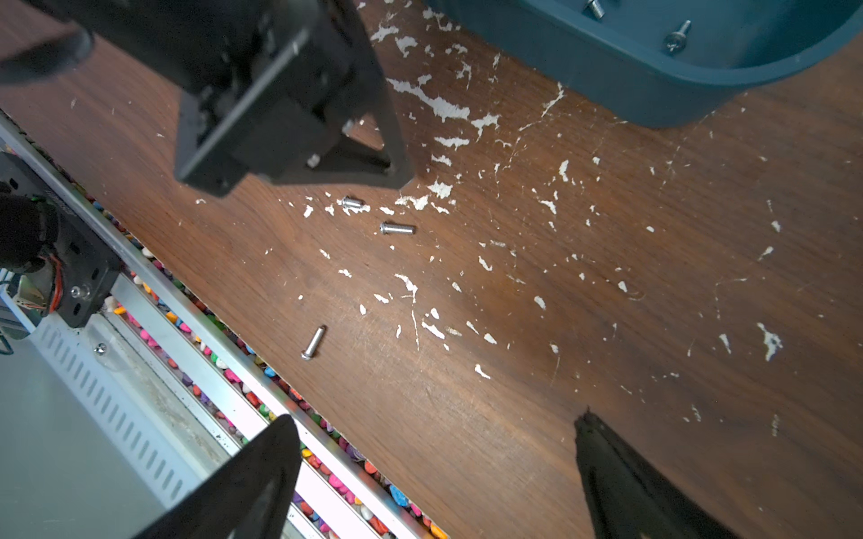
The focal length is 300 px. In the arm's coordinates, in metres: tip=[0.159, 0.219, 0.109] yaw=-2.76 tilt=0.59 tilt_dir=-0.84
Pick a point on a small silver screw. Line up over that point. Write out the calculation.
Small silver screw: at (352, 203)
Spot straight below the gripper: (471, 359)
Offset right in the image ≈ -0.084 m
Offset up in the image ≈ 0.099 m
Image right, in the arm's axes = (cos(yaw), sin(yaw)) = (cos(-2.76), sin(-2.76)) = (-0.928, -0.372)
Image up, in the arm's axes = (-sin(yaw), cos(yaw)) = (0.372, -0.928)
Move = offset right * image right + offset up * image up = -0.084 * (-0.928, -0.372) + 0.099 * (0.372, -0.928) = (0.115, -0.061) m
Target = tip + move = (0.159, 0.219) + (0.115, -0.061) = (0.274, 0.158) m
Length of the move = sqrt(0.115^2 + (-0.061)^2) = 0.130 m
Lined up before moving (within 0.02 m)? 0.130 >= 0.02, so no
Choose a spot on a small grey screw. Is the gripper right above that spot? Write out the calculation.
Small grey screw: at (675, 40)
Spot straight below the gripper: (471, 359)
Offset right in the image ≈ 0.122 m
Offset up in the image ≈ 0.178 m
Image right, in the arm's axes = (cos(yaw), sin(yaw)) = (cos(-2.76), sin(-2.76)) = (-0.928, -0.372)
Image up, in the arm's axes = (-sin(yaw), cos(yaw)) = (0.372, -0.928)
Move = offset right * image right + offset up * image up = 0.122 * (-0.928, -0.372) + 0.178 * (0.372, -0.928) = (-0.047, -0.211) m
Target = tip + move = (0.159, 0.219) + (-0.047, -0.211) = (0.112, 0.008) m
Length of the move = sqrt((-0.047)^2 + (-0.211)^2) = 0.216 m
Lined up (within 0.02 m)? 0.216 >= 0.02, so no
